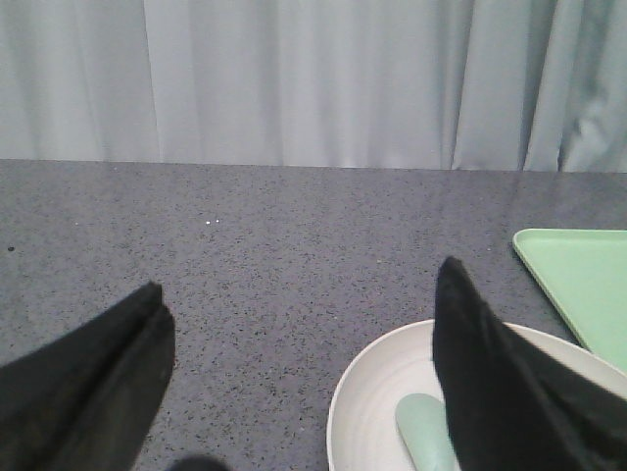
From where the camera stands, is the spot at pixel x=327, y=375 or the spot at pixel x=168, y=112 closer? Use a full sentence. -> Comparing the spot at pixel x=327, y=375 and the spot at pixel x=168, y=112, the smaller distance from the camera belongs to the spot at pixel x=327, y=375.
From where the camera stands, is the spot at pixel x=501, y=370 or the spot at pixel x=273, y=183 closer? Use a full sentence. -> Comparing the spot at pixel x=501, y=370 and the spot at pixel x=273, y=183, the smaller distance from the camera belongs to the spot at pixel x=501, y=370.
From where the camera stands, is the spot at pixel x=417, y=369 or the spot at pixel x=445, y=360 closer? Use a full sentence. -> Comparing the spot at pixel x=417, y=369 and the spot at pixel x=445, y=360, the smaller distance from the camera belongs to the spot at pixel x=445, y=360.
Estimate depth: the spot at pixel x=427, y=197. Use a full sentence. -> Looking through the camera, the spot at pixel x=427, y=197 is about 65.7 centimeters away.
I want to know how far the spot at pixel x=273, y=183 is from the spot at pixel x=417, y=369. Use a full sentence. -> The vector from the spot at pixel x=273, y=183 to the spot at pixel x=417, y=369 has a length of 38.3 centimeters.
